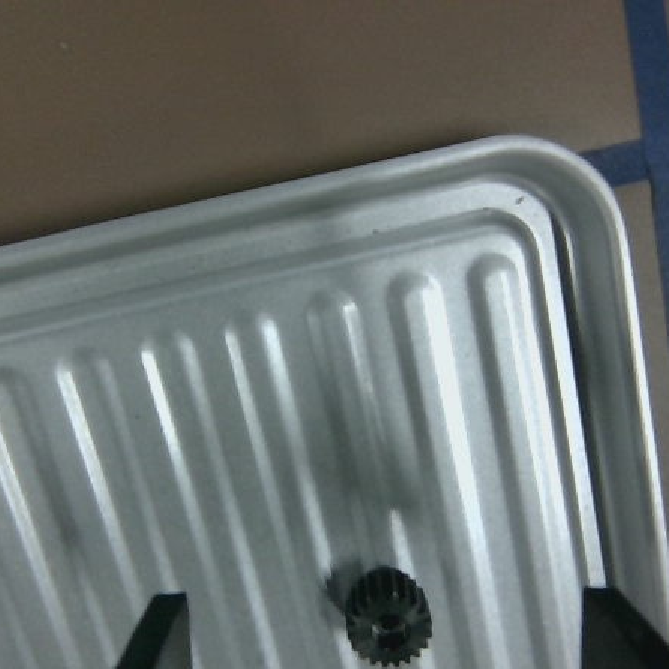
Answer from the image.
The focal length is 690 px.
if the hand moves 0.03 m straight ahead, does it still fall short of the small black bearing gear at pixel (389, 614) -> No.
